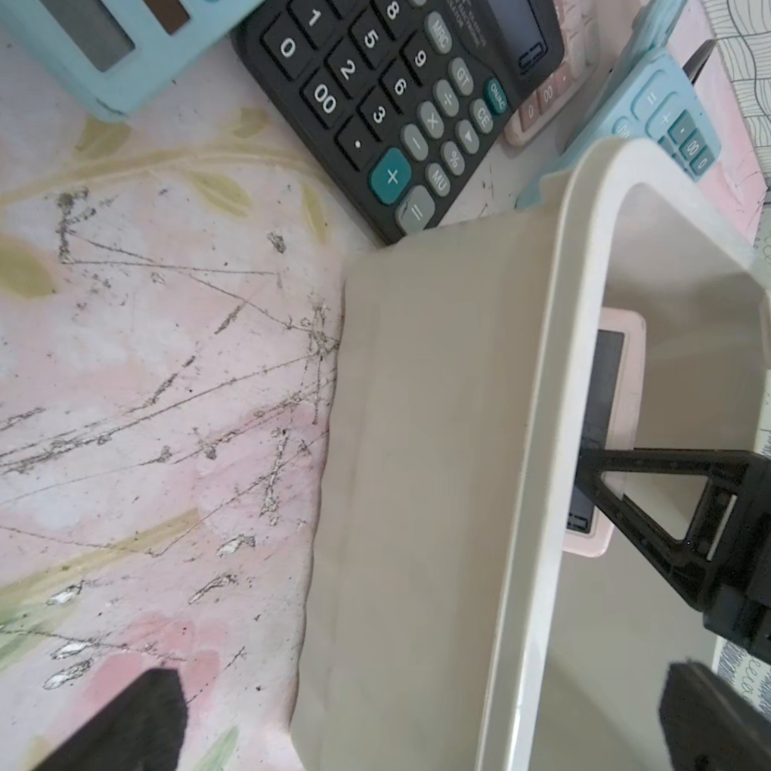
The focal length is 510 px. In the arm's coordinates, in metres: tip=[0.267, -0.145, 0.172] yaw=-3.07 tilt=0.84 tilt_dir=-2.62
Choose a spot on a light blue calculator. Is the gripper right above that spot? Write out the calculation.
Light blue calculator: pixel (118, 26)
Where the gripper would land: (150, 501)
Error right in the image ≈ -0.009 m
Error up in the image ≈ 0.148 m
Image right, in the arm's axes = (cos(yaw), sin(yaw)) = (cos(-3.07), sin(-3.07)) = (-0.997, -0.072)
Image up, in the arm's axes = (-sin(yaw), cos(yaw)) = (0.072, -0.997)
Move = error right · image right + error up · image up = -0.009 · (-0.997, -0.072) + 0.148 · (0.072, -0.997) = (0.020, -0.147) m
New position = tip + move = (0.267, -0.145) + (0.020, -0.147) = (0.287, -0.292) m
Length of the move = √(0.020² + (-0.147)²) = 0.148 m
Lined up (within 0.02 m)? 0.148 ≥ 0.02, so no
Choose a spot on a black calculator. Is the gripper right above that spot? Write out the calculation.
Black calculator: pixel (390, 57)
Where the gripper would land: (150, 501)
Error right in the image ≈ 0.104 m
Error up in the image ≈ 0.178 m
Image right, in the arm's axes = (cos(yaw), sin(yaw)) = (cos(-3.07), sin(-3.07)) = (-0.997, -0.072)
Image up, in the arm's axes = (-sin(yaw), cos(yaw)) = (0.072, -0.997)
Move = error right · image right + error up · image up = 0.104 · (-0.997, -0.072) + 0.178 · (0.072, -0.997) = (-0.091, -0.185) m
New position = tip + move = (0.267, -0.145) + (-0.091, -0.185) = (0.176, -0.330) m
Length of the move = √((-0.091)² + (-0.185)²) = 0.206 m
Lined up (within 0.02 m)? 0.206 ≥ 0.02, so no
